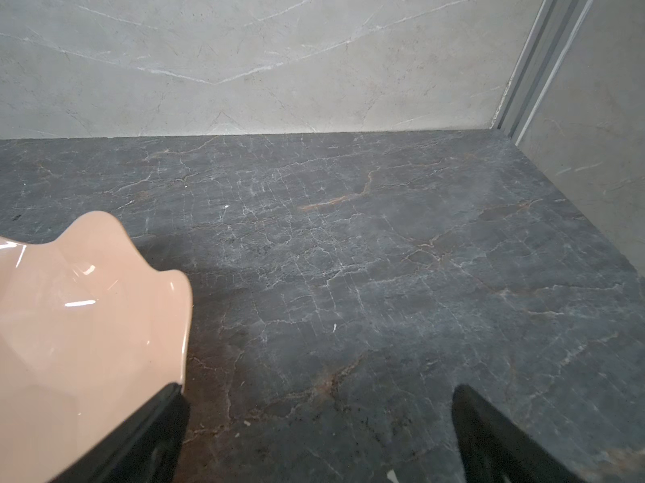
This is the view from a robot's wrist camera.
* **pixel [2, 210] depth value (meters):** 0.29
* **estimated depth of pixel [562, 151] (meters):** 0.33
* **sensor-to-pixel [94, 429] distance (meters):** 0.15
* **est. distance pixel [330, 462] to pixel [7, 167] (meters):** 0.51
* **less depth (pixel [593, 362] vs pixel [330, 462]):** pixel [330, 462]
* **pixel [455, 98] z distance from camera (meters):** 0.39
* **pixel [7, 167] distance from lens (meters):** 0.35
